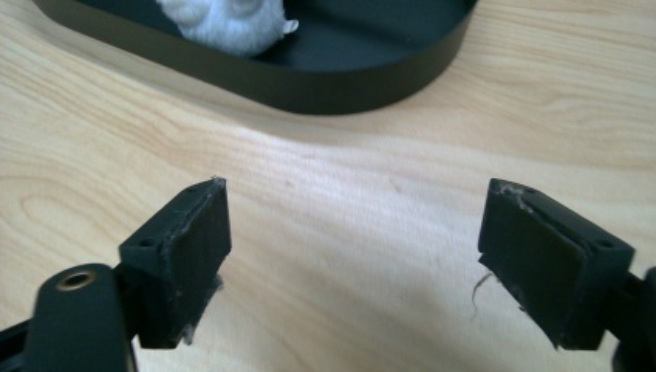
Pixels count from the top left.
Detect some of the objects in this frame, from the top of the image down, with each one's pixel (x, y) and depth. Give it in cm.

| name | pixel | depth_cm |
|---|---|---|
| white plush toy | [232, 27] | 15.2 |
| black tray | [344, 56] | 17.9 |

